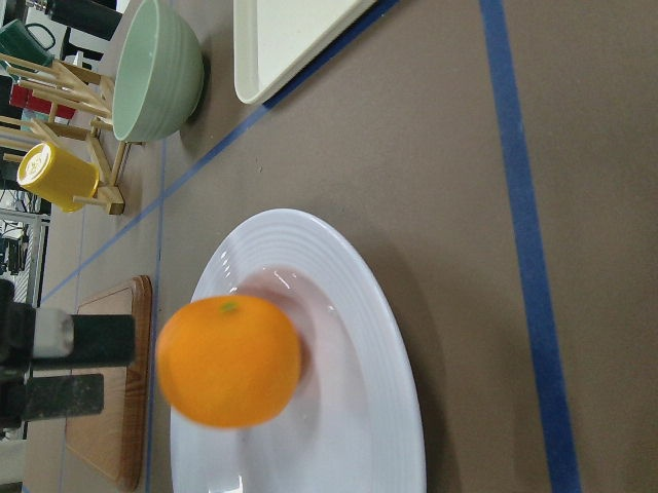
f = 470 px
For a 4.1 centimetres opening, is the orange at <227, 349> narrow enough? No.
